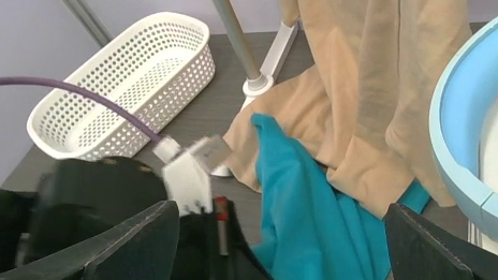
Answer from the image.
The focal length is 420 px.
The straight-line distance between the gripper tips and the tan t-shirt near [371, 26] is 11 inches.
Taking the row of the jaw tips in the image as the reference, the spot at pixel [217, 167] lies above it.
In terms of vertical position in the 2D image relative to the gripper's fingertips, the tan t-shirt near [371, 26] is further up.
